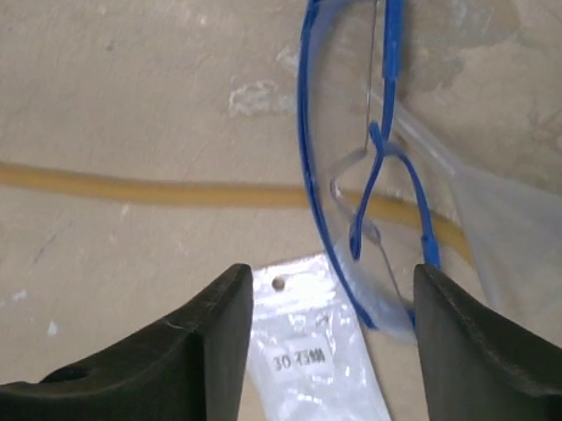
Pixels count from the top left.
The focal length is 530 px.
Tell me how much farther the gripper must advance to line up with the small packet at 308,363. 19 millimeters
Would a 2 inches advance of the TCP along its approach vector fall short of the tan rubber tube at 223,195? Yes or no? Yes
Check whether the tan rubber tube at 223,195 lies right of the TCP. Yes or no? No
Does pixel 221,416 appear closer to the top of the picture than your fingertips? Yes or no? No
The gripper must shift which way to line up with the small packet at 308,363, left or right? Left
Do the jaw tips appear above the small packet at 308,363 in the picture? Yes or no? Yes
